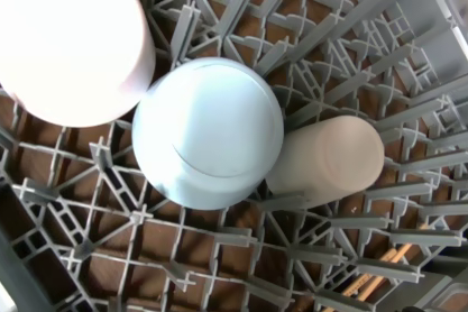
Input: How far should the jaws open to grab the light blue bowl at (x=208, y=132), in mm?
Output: Roughly 100mm.
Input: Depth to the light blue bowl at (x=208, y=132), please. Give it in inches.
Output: The camera is 9.9in from the light blue bowl at (x=208, y=132).
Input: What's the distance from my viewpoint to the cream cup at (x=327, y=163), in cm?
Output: I'd say 26.5cm.
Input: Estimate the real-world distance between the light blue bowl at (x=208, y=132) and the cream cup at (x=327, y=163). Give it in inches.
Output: It comes to 3.5in.
